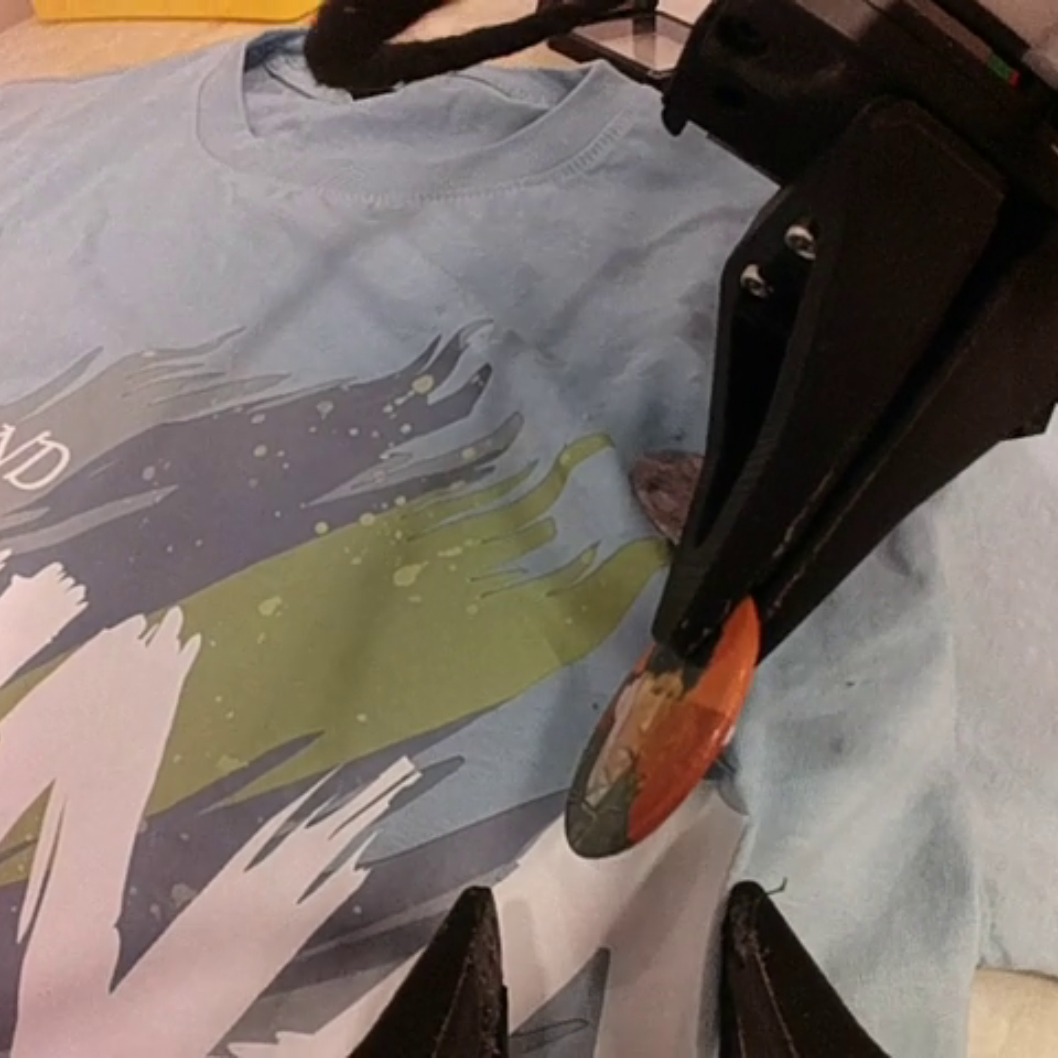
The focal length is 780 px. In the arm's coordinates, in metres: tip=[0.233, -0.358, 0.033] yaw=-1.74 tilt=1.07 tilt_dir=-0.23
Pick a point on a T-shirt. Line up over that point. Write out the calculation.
T-shirt: at (287, 375)
Going straight down, the gripper lands at: (600, 926)
Error right in the picture ≈ -0.070 m
Error up in the picture ≈ 0.115 m
Picture right, in the arm's axes = (cos(yaw), sin(yaw)) = (cos(-1.74), sin(-1.74)) = (-0.168, -0.986)
Picture up, in the arm's axes = (-sin(yaw), cos(yaw)) = (0.986, -0.168)
Move = error right * picture right + error up * picture up = -0.070 * (-0.168, -0.986) + 0.115 * (0.986, -0.168) = (0.125, 0.050) m
New position = tip + move = (0.233, -0.358) + (0.125, 0.050) = (0.358, -0.308) m
Length of the move = sqrt(0.125^2 + 0.050^2) = 0.135 m
Already lined up (within 0.02 m)? 0.135 >= 0.02, so no
